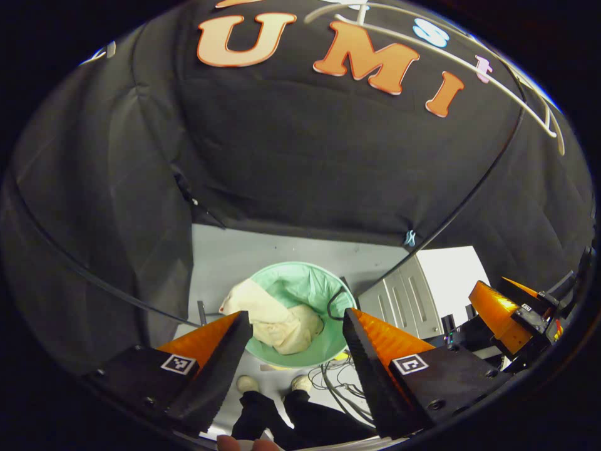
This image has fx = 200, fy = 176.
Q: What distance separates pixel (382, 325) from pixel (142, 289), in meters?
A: 0.973 m
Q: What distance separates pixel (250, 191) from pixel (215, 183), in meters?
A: 0.207 m
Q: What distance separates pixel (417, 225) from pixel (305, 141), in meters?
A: 1.174 m
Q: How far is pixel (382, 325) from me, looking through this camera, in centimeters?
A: 11.4 cm
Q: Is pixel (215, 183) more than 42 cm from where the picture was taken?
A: yes
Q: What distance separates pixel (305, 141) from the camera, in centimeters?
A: 75.3 cm
